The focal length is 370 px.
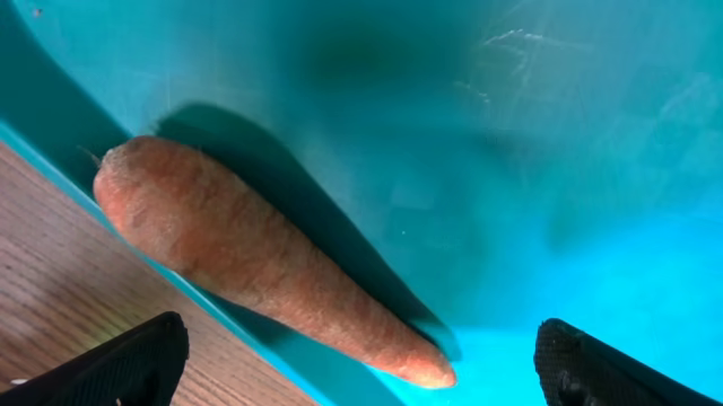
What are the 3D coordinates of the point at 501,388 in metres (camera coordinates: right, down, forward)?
(0.058, 0.078, 0.154)

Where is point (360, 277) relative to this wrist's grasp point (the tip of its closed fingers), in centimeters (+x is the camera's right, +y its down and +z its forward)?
(0.0, -0.8, 3.1)

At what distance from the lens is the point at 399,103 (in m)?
0.098

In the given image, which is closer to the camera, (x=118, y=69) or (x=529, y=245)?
(x=118, y=69)

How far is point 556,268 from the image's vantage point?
12.3cm

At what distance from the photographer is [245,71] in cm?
9.4

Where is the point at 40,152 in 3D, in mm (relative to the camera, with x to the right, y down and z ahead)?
(-80, -13, 90)

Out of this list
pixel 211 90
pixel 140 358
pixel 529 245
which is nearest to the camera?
pixel 140 358

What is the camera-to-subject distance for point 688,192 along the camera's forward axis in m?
0.109

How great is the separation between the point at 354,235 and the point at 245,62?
5.9cm

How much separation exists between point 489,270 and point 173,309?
4.51 inches

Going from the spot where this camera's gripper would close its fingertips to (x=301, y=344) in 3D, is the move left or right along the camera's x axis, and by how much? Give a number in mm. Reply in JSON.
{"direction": "left", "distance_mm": 21}

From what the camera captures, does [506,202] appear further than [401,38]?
Yes

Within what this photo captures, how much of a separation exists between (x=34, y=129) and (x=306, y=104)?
67 mm

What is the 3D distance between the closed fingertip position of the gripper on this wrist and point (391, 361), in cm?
3.2

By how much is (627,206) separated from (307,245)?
9.8 cm

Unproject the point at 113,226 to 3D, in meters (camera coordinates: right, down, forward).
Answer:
(-0.058, 0.005, 0.085)

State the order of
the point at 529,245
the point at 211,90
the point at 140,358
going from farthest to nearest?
the point at 529,245 > the point at 211,90 > the point at 140,358

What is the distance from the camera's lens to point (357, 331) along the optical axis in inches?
4.37

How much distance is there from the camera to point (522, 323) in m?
0.135

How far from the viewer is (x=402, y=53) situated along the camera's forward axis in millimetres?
92

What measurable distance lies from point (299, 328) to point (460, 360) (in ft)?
0.244

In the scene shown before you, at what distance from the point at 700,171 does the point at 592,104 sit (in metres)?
0.042

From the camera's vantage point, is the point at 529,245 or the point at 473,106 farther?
the point at 529,245

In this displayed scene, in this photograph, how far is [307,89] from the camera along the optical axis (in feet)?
0.316

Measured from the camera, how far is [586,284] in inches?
4.98

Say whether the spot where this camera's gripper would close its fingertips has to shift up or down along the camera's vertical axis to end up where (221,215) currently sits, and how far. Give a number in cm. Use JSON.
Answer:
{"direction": "up", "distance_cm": 3.1}
